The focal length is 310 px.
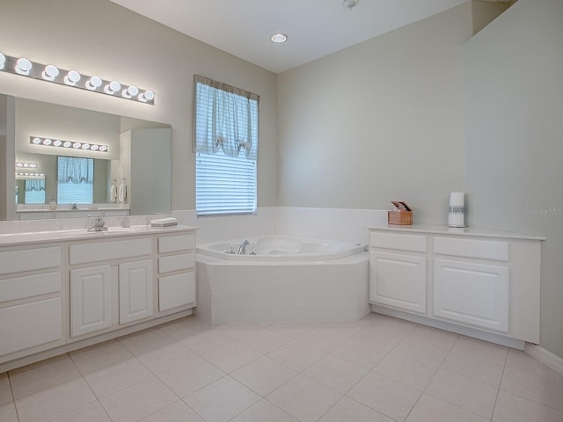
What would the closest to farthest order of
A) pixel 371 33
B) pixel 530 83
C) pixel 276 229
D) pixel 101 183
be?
pixel 530 83, pixel 101 183, pixel 371 33, pixel 276 229

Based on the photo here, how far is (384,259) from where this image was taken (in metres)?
2.65

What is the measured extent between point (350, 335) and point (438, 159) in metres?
1.72

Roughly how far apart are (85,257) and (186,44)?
2275mm

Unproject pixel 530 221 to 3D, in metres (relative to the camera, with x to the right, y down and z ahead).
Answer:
(1.68, 0.07, 2.06)

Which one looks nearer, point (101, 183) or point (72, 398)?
point (72, 398)

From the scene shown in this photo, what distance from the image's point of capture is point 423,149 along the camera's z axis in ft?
9.30

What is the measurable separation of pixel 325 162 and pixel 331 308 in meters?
1.73

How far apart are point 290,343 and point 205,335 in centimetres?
65

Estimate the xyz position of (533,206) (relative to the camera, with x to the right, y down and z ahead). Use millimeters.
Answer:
(1684, -32, 2041)

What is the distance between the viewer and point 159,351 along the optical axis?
207 centimetres

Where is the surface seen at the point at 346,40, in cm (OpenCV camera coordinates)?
(67, -178, 319)

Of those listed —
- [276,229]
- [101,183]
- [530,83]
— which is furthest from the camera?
[276,229]

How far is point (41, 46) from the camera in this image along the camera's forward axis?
7.38 feet

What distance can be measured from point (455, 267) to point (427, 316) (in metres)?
0.45

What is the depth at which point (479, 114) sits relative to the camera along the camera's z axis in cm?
245

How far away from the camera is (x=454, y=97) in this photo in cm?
265

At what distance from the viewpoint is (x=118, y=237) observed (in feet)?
7.14

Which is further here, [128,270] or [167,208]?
[167,208]

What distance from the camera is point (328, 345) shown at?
2123mm

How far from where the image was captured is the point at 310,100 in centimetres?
368

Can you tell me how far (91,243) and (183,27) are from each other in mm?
2197
